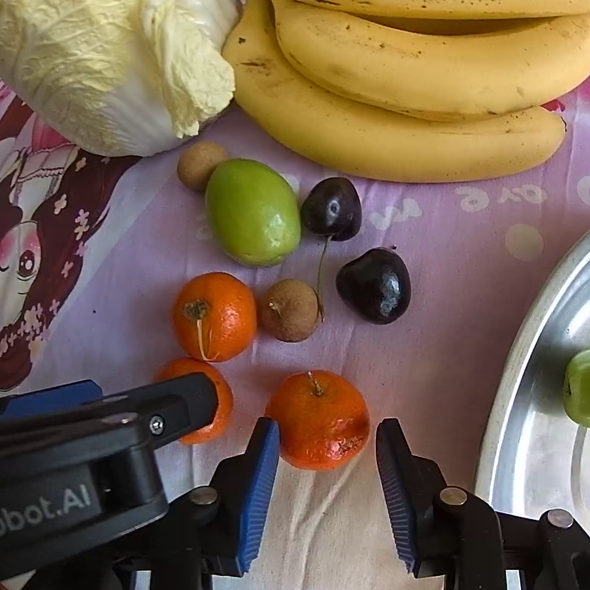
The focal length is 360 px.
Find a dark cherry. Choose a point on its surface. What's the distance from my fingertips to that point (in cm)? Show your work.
Where the fingertips would meet: at (325, 430), depth ~ 12.9 cm
Dark cherry: at (374, 285), depth ~ 14.0 cm
Forward = object depth - fingertip depth = 14.0 - 12.9 = 1.1 cm
Right of the fingertips ~ 1.9 cm
Down from the fingertips ~ -5.4 cm
Total distance = sqrt(forward**2 + right**2 + down**2) = sqrt(1.1**2 + 1.9**2 + (-5.4)**2) = 5.8 cm
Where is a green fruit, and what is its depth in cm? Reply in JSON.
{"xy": [252, 215], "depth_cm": 13.9}
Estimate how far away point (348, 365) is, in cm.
15.6
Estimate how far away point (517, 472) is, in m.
0.14
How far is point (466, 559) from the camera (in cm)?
5.6
